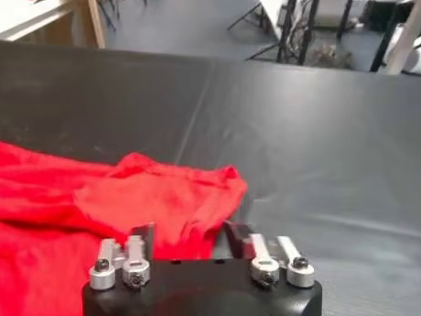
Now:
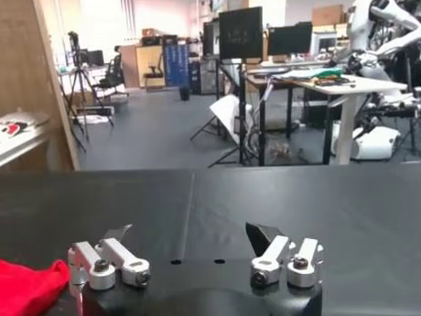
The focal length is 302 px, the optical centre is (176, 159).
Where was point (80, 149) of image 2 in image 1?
[110, 27]
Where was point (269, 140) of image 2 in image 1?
[315, 39]
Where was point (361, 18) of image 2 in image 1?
out of view
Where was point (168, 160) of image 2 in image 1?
[201, 50]
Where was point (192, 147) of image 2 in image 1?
[228, 38]
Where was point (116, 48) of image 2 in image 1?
out of view
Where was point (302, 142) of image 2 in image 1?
[353, 46]
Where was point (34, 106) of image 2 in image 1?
out of view
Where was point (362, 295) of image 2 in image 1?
[350, 205]
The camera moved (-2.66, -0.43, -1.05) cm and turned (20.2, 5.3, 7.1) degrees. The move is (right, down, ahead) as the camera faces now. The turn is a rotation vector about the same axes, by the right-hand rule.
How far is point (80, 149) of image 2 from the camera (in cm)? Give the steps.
Match in image 1: (110, 27)
Lens distortion: small
With the camera's turn undone = (110, 27) rotated by (-20.2, -5.3, -7.1) degrees = (78, 149)
Disparity in x = 78 - 80 = -2 px, too small to triangulate
Depth ~ 358.4 cm
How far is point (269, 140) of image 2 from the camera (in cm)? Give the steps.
Match in image 1: (315, 39)
Lens distortion: small
With the camera's turn undone = (315, 39) rotated by (-20.2, -5.3, -7.1) degrees = (265, 141)
Disparity in x = 265 - 269 = -4 px, too small to triangulate
Depth ~ 320.5 cm
